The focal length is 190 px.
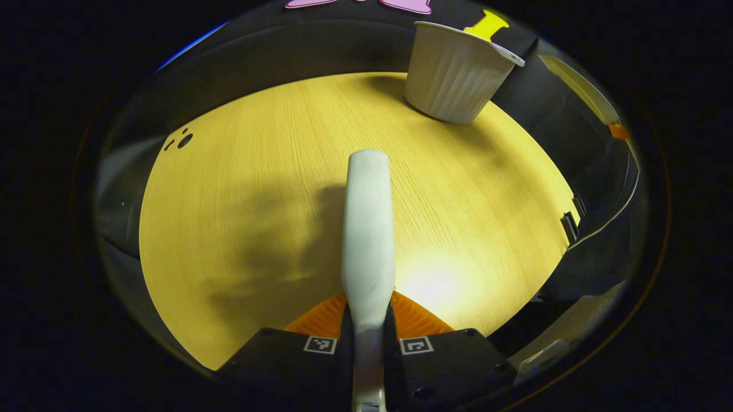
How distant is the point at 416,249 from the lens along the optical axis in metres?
0.219

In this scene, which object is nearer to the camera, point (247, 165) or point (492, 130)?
point (247, 165)

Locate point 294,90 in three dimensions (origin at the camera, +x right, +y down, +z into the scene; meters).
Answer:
(-0.183, -0.349, 0.350)

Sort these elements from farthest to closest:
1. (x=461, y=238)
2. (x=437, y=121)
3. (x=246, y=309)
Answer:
(x=437, y=121), (x=461, y=238), (x=246, y=309)

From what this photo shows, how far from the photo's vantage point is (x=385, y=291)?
106 mm

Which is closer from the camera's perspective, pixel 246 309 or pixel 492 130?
pixel 246 309

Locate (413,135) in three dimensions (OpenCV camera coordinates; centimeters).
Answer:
(8.6, -15.3, 30.0)

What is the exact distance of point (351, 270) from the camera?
4.35 inches

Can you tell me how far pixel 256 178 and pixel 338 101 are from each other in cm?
25.5

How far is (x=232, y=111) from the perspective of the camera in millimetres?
312

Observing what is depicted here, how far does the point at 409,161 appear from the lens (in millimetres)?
274

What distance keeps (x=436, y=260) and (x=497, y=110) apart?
623 mm

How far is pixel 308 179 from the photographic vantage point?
247 millimetres

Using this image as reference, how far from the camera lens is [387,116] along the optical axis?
12.55 inches

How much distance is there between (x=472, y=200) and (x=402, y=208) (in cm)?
12.0

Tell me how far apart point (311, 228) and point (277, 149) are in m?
0.168

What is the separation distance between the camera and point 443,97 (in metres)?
0.275

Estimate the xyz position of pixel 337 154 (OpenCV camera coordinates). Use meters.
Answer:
(-0.044, -0.098, 0.269)

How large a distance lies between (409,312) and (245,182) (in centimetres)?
28.5

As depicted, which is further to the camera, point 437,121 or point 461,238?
point 437,121

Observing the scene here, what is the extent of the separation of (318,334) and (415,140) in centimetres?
33.0

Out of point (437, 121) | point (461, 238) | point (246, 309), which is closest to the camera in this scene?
point (246, 309)

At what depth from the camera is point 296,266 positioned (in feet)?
0.648
